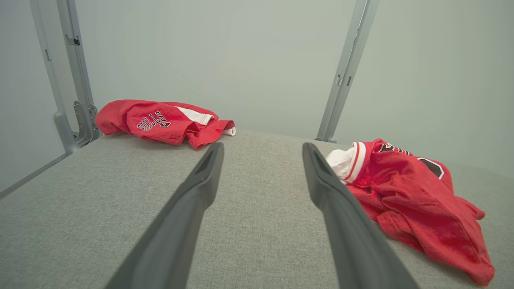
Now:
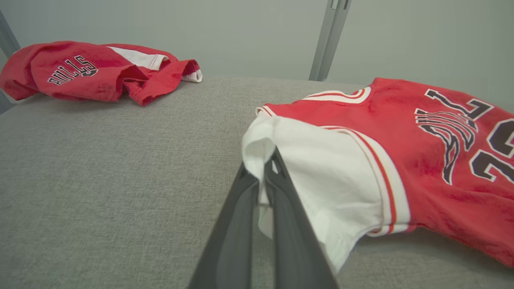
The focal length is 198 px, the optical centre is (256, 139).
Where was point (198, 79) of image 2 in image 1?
[233, 133]
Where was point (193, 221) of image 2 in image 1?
[232, 227]
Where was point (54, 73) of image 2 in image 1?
[141, 121]
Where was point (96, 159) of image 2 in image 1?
[169, 182]
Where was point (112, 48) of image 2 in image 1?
[178, 107]
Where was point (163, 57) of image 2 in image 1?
[211, 116]
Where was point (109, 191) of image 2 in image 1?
hidden
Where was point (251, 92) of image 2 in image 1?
[270, 147]
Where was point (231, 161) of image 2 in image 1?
[255, 193]
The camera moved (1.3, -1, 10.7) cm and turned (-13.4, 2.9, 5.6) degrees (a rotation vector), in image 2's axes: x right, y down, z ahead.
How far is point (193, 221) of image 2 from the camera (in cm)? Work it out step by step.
Same point in image 1: (232, 227)
Lens distortion: small
Without the rotation = (232, 227) rotated by (13.4, -2.9, -5.6) degrees = (230, 179)
Parallax in y = 179 - 221 = -42 px
Pixels from centre = 179 - 139 = 40 px
Depth = (focal length · move down - pixels from centre · move ahead) / parallax = (198 · (-1) - 40 · 10.7) / (-42) = (-198 - 428) / (-42) = -626 / (-42) = 14.9 cm
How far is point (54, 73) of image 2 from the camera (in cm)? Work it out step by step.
Same point in image 1: (141, 121)
Lens distortion: too large to triangulate
Depth ≈ 23.3 cm
